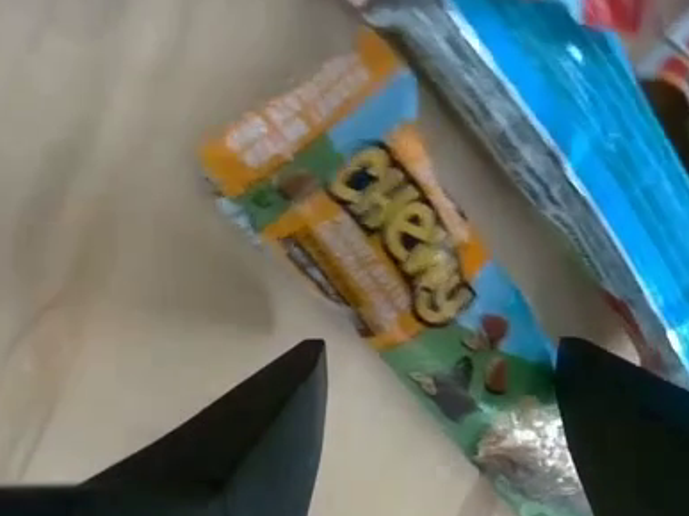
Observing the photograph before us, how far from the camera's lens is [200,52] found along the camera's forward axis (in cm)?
10.3

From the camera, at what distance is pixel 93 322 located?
11.2 cm

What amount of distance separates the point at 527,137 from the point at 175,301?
0.072m

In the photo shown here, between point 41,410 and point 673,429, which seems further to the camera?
point 41,410

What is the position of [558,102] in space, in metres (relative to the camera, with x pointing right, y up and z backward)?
(0.036, 0.026, -0.094)

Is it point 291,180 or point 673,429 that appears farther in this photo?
point 291,180

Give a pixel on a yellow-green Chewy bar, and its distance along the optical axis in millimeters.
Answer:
(406, 296), 105 millimeters

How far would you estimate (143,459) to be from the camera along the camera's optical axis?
64mm

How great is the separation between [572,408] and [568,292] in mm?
41

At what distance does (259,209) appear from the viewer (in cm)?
10.3

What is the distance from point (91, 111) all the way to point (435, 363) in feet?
0.248

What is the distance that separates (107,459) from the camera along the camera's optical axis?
119mm

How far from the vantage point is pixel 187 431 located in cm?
7.0

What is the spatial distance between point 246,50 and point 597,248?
73 millimetres

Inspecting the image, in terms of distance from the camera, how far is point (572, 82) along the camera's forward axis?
9.4cm

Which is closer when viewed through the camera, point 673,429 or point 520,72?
point 673,429

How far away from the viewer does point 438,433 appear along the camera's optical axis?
132mm

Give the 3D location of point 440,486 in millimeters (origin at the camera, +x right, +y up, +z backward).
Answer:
(23, -54, -136)
